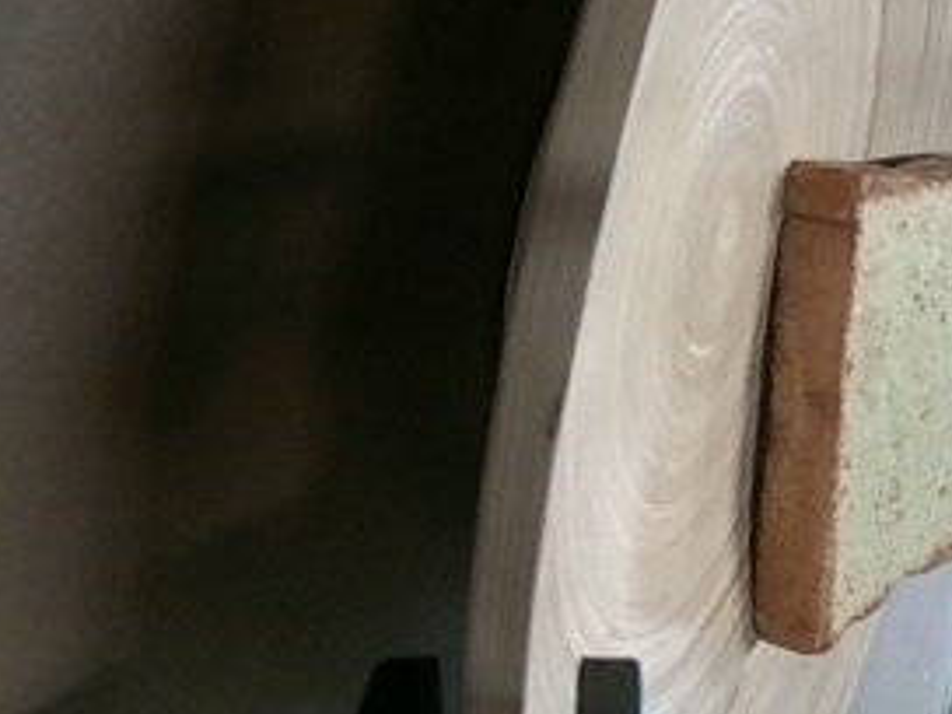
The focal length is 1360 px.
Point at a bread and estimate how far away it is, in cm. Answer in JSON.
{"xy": [918, 271], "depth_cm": 29.9}
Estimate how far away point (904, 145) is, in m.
0.336
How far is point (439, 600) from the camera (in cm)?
19.8
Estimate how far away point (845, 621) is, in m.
0.307
